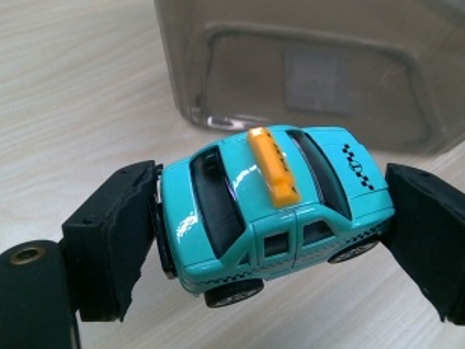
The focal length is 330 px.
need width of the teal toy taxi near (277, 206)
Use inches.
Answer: About 1.6 inches
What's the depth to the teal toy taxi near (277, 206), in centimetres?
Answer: About 7.8 centimetres
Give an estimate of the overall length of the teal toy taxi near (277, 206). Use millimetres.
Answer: About 62 millimetres
